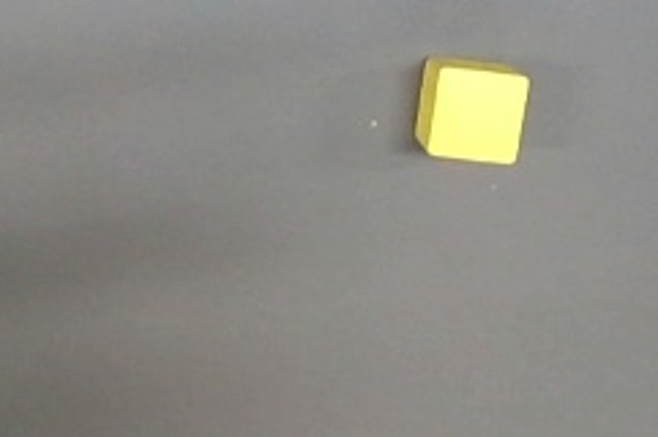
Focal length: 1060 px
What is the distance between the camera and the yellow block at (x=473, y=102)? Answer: around 58.5cm
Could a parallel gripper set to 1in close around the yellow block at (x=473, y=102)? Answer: no
